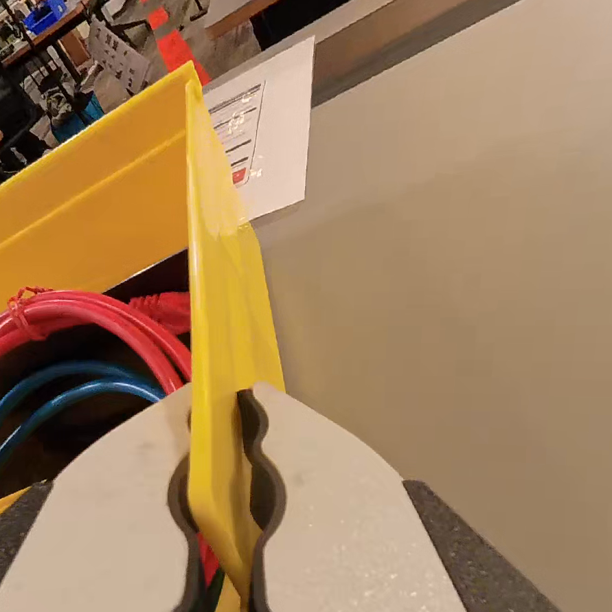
Prompt: Give me the depth of the printed sheet at (264, 130). Give it in centimetres.
Response: 48.5

Prompt: Along the viewing direction, how far away is the beige table at (603, 344)? Give it in centimetres.
Response: 21.2

Prompt: Give me the depth of the spot at (549, 575). Give it in centimetres.
Response: 15.7

Prompt: How far does the camera sit from the spot at (575, 381)? Give it in centimetres.
Response: 20.4

